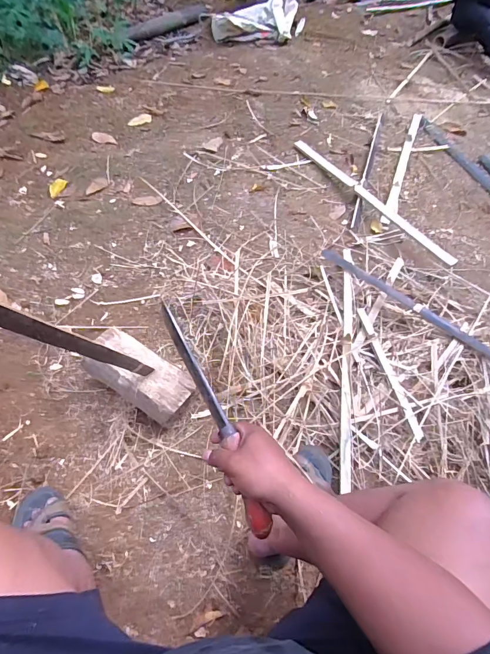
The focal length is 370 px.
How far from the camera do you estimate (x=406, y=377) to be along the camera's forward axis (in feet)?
3.301

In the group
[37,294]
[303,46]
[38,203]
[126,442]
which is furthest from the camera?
[303,46]

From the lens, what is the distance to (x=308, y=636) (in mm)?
453

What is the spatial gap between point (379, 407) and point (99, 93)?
75.52 inches

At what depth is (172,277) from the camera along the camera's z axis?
1168mm

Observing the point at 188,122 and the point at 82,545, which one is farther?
the point at 188,122

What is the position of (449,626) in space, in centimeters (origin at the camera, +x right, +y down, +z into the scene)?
(16.5, 24.2, 30.1)

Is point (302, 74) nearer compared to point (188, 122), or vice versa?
point (188, 122)

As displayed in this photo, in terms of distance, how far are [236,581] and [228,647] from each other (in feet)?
1.535

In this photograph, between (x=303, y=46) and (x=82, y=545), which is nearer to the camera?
(x=82, y=545)

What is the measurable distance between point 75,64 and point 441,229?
2034 millimetres

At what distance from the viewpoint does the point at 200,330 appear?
106.9 centimetres

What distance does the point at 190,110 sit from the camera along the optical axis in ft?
5.793

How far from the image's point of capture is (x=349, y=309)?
3.602 feet

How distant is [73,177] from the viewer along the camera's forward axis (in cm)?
143.4

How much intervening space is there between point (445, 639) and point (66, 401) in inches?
34.32

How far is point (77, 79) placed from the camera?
6.328ft

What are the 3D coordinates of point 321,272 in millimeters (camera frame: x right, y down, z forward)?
(243, -174, 1180)

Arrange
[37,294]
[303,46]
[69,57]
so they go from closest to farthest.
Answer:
1. [37,294]
2. [69,57]
3. [303,46]

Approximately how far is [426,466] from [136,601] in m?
0.712

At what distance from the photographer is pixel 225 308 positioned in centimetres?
104.8

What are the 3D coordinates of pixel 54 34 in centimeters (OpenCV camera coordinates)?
(-103.0, -157.6, 201.2)

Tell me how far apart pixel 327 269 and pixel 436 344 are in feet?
1.310
